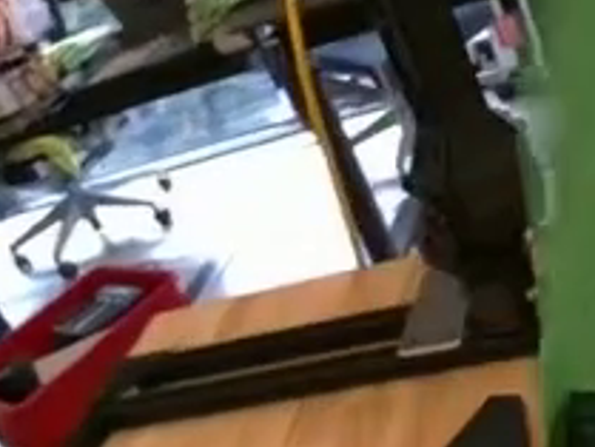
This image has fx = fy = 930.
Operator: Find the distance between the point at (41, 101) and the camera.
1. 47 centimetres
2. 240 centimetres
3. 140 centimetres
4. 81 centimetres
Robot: 2
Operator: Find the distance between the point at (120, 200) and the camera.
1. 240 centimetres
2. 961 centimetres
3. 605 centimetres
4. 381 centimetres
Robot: 4
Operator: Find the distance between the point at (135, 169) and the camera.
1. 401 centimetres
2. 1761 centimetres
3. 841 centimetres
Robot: 1
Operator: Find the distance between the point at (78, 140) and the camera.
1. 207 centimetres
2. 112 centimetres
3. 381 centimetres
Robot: 3
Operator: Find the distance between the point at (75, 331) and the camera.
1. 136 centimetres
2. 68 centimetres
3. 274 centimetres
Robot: 3
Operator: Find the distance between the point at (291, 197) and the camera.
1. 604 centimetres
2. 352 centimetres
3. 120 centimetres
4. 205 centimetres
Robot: 2
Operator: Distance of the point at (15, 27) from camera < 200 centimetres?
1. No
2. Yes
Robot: 1
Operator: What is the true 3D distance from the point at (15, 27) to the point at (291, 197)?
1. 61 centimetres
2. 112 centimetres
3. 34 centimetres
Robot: 2
